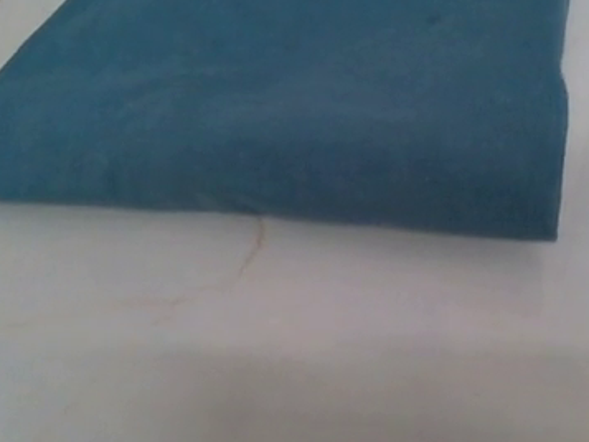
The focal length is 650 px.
For this photo, is pixel (x=334, y=28) or pixel (x=525, y=175) closer to the camera?
Answer: pixel (x=525, y=175)
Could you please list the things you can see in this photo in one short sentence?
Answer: I can see a piece of folded cloth-like material and a pale surface with a thin brownish line on it.
Pixel (x=334, y=28) from the point near (x=279, y=47), distance? (in cm) Round it. Digits only.
Answer: 2
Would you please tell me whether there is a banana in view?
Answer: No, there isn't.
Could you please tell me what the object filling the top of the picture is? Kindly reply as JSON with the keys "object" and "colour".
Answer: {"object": "folded cloth-like material", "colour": "dark teal blue"}
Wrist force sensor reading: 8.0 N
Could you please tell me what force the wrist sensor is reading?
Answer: The wrist force sensor is reading 8.0 N.
Is pixel (x=477, y=347) nearer than 30 cm to the camera or not? Reply YES or NO.
Answer: YES
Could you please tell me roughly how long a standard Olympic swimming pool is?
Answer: A standard Olympic swimming pool is 50 metres long.
In this picture, how far from the camera is the point near (x=279, y=47)? (in cm) Round it. Digits only.
Answer: 25
